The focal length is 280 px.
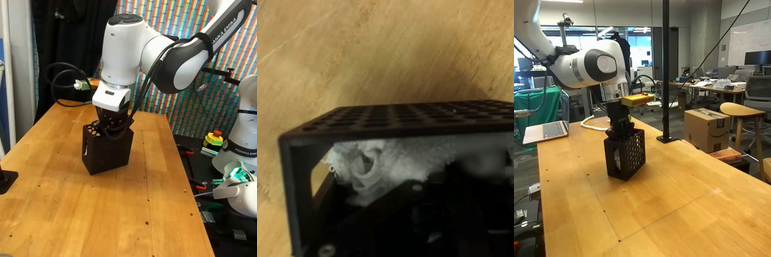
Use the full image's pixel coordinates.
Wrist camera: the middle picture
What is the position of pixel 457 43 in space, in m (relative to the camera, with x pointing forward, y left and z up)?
(0.228, -0.061, 0.071)

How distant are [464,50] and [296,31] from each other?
0.450 ft

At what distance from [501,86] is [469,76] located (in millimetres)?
30

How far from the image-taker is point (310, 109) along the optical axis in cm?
23.7

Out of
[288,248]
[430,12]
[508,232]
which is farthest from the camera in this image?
[288,248]

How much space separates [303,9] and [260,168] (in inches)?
5.36

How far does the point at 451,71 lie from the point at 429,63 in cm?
2.0

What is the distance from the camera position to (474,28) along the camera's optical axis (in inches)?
8.91

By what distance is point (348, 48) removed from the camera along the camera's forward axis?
0.229 m

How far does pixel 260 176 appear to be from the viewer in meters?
0.247

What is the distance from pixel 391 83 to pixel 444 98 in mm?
47

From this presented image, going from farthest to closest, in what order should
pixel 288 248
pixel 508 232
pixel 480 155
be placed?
pixel 288 248
pixel 480 155
pixel 508 232

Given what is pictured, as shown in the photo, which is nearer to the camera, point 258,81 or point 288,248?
point 258,81

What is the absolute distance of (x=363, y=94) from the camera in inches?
9.26

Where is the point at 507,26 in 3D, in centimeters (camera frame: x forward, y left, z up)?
(22.6, -10.3, 8.7)

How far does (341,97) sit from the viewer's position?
0.236 m

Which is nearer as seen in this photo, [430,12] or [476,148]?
[476,148]

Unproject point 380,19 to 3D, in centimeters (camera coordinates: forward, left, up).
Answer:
(22.5, 0.4, 8.8)

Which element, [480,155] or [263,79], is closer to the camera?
[480,155]

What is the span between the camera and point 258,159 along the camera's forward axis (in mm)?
244

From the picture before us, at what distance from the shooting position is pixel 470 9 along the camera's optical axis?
22.4 cm

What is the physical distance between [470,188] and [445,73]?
135 millimetres

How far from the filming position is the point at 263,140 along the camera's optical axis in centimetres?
24.1
